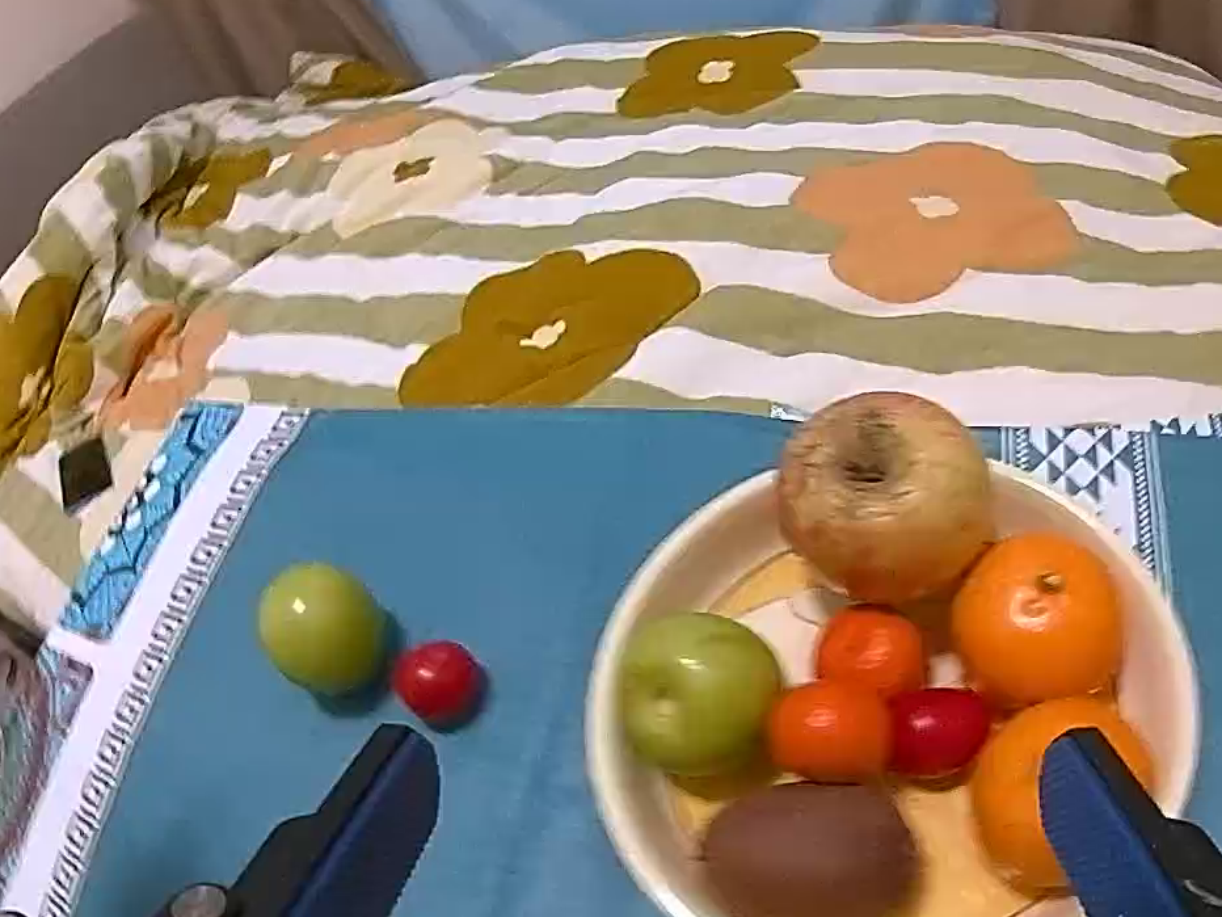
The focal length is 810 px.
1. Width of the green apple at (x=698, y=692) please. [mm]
50 mm.
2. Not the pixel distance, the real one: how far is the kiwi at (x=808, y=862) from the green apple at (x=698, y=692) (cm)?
6.0 cm.
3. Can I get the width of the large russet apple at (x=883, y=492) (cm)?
7.1 cm.
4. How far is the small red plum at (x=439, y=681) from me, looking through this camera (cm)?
28.7 cm.
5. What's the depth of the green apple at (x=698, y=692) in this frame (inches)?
9.3 in.
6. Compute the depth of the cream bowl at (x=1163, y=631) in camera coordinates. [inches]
9.5 in.
